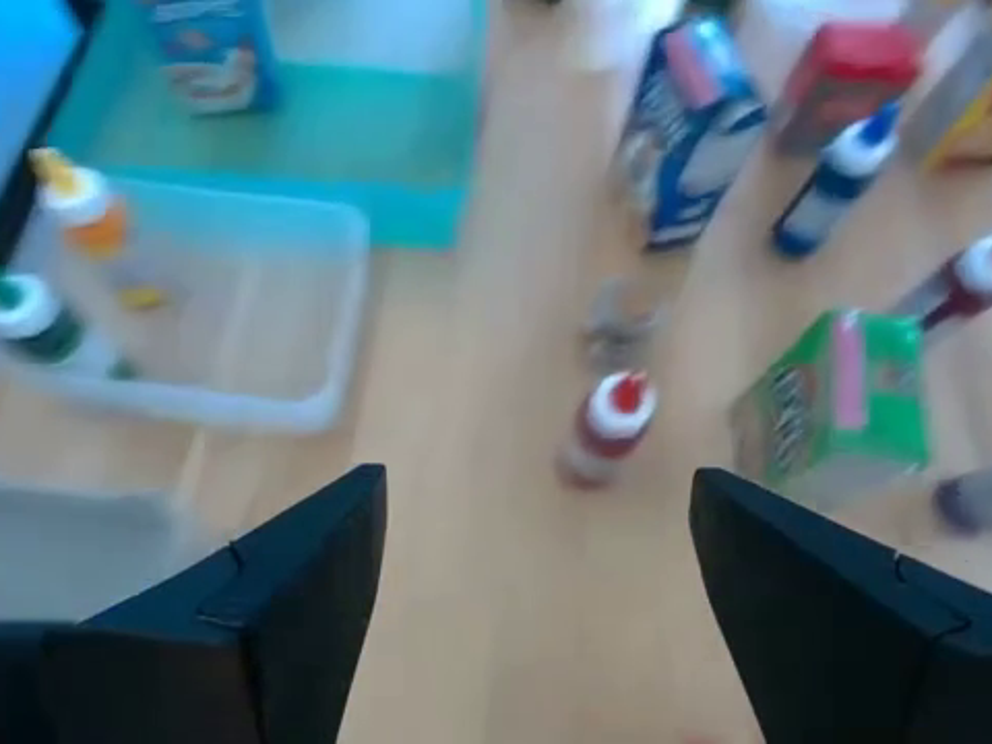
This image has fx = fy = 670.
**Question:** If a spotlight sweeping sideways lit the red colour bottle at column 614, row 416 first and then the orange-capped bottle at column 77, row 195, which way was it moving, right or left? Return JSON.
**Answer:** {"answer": "left"}

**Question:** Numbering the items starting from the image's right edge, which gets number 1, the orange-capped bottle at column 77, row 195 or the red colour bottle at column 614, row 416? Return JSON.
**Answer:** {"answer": "the red colour bottle"}

